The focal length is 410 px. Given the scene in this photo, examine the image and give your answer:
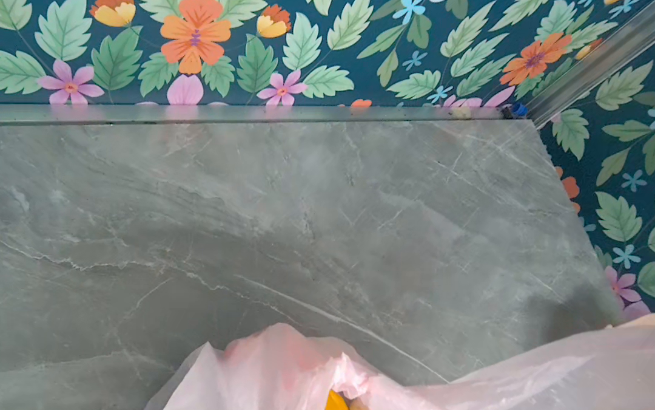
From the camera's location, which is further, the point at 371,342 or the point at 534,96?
the point at 534,96

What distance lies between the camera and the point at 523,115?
0.78 metres

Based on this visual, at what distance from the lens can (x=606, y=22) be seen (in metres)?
0.67

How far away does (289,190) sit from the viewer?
47.7 cm

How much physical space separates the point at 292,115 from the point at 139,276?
28.3 cm

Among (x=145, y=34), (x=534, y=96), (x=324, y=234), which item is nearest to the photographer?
(x=145, y=34)

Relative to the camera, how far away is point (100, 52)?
388mm

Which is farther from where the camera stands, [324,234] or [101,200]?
[324,234]

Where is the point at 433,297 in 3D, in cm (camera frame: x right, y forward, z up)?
(12.0, 50.4, -10.4)

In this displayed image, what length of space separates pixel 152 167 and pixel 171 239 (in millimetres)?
78

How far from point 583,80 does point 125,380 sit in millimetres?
755

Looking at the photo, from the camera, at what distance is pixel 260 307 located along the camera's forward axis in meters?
0.40

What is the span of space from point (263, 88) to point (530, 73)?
421 millimetres

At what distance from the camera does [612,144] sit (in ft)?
2.37

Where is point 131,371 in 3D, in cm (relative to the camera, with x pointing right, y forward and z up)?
(-17.0, 31.3, -13.4)

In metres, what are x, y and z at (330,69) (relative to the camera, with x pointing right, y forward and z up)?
(-0.003, 0.535, 0.151)

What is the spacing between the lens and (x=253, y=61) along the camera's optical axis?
47.6cm

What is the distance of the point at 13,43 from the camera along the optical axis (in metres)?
0.34

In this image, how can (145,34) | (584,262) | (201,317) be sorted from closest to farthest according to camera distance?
1. (201,317)
2. (145,34)
3. (584,262)

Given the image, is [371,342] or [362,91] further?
[362,91]

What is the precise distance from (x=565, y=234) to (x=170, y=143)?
564 millimetres

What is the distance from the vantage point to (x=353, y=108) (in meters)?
0.61

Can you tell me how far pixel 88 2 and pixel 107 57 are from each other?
56mm
